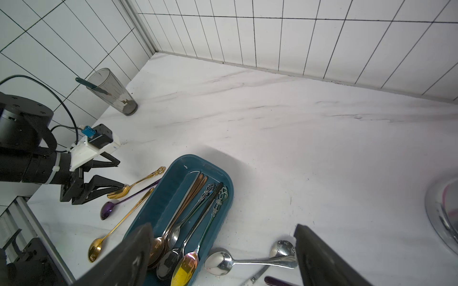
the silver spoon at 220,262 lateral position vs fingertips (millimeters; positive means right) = -5
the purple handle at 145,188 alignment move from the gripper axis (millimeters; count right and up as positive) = -209, -205
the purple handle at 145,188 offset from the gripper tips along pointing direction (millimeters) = 270
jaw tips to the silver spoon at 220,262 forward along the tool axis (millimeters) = 113
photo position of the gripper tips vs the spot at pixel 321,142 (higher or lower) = lower
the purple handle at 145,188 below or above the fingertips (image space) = above
